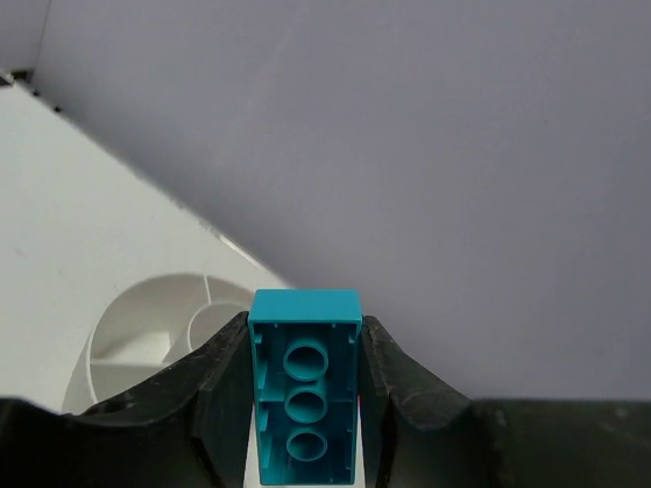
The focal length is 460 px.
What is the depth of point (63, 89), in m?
0.538
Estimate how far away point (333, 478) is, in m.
0.146
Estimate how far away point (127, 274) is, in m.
0.400
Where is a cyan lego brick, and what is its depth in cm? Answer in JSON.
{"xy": [305, 332], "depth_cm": 13.0}
